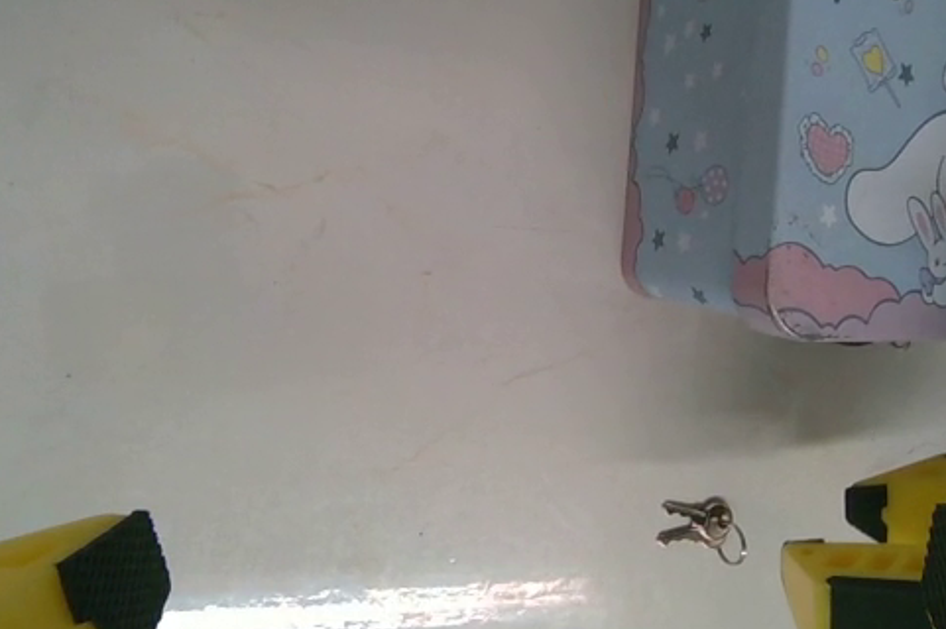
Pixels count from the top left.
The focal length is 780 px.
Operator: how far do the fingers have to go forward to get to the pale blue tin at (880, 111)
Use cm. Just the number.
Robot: 13.6
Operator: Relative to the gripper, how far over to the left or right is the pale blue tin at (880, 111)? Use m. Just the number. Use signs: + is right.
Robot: 0.092
